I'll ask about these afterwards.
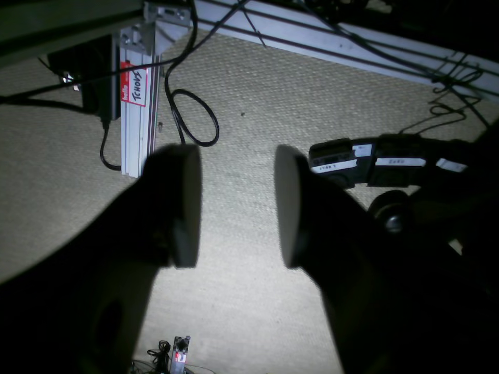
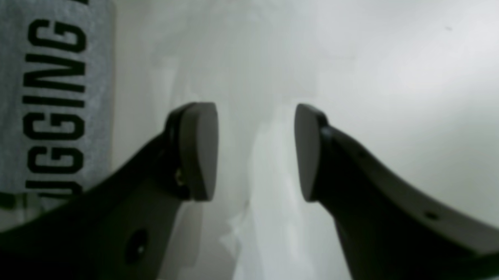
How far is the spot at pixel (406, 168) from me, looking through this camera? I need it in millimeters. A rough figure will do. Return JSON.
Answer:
{"result_mm": 199}
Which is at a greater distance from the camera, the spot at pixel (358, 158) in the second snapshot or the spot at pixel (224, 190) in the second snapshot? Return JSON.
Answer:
{"result": "spot at pixel (224, 190) in the second snapshot"}
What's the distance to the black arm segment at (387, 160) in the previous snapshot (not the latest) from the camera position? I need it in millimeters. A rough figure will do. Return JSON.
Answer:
{"result_mm": 647}
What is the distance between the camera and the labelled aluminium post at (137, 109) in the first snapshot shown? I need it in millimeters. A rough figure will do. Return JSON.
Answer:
{"result_mm": 586}
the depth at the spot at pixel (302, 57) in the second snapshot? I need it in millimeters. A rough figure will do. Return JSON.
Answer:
{"result_mm": 204}
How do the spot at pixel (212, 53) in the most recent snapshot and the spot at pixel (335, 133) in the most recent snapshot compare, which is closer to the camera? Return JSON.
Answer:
{"result": "spot at pixel (335, 133) in the most recent snapshot"}
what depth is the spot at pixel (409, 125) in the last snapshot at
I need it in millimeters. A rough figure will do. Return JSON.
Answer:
{"result_mm": 200}
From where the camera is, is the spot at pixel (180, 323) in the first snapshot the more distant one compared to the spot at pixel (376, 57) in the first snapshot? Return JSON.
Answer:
{"result": true}
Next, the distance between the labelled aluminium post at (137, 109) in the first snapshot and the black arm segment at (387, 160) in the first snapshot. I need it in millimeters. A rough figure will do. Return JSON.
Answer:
{"result_mm": 553}
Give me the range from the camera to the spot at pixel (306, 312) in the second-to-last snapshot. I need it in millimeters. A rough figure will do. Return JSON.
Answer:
{"result_mm": 1090}
